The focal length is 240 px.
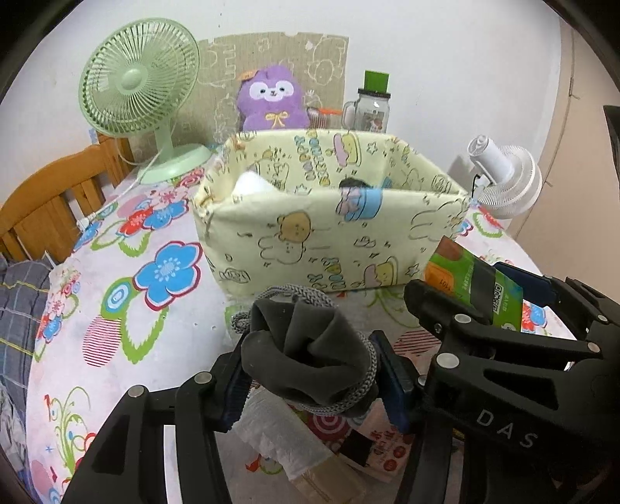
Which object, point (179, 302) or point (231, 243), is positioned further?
point (179, 302)

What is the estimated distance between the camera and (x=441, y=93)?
0.484 m

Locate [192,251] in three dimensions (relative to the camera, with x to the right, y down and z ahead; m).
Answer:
(-0.129, -0.022, 0.233)

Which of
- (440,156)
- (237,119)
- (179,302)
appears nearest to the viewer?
(179,302)

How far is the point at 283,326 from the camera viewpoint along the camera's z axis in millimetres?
79

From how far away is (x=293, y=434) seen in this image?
0.112 metres

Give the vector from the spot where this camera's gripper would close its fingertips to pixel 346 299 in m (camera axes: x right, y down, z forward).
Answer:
(0.029, -0.011, 0.070)

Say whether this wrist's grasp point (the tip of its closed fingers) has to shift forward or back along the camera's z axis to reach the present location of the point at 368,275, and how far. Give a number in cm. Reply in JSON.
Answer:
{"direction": "forward", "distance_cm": 5.5}

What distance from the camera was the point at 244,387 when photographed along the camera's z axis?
0.269ft

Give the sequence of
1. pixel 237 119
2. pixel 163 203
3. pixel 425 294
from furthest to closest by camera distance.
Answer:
pixel 237 119, pixel 163 203, pixel 425 294

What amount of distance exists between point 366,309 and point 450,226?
9.6 cm

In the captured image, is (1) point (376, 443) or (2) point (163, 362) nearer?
(1) point (376, 443)

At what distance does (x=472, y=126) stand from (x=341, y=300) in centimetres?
83.2

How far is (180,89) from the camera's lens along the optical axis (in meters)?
0.250

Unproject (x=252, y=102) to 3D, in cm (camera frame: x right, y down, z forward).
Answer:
(-11.9, -33.0, 37.3)

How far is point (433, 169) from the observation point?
18.0 centimetres

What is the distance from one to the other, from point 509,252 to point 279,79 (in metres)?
0.528

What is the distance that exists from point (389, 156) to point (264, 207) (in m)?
0.201

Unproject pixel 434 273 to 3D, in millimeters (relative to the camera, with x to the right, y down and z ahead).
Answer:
(65, 1, 116)

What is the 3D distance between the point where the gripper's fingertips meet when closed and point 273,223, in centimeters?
6.6

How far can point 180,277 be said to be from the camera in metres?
0.208

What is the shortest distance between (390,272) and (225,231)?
0.425 ft

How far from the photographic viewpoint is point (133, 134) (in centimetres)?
26.2

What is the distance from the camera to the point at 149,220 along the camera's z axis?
0.274 m

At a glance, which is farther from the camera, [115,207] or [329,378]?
[115,207]

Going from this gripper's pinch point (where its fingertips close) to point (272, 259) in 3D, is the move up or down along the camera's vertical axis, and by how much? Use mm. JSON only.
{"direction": "up", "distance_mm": 43}

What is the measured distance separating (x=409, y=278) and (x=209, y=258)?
163 mm
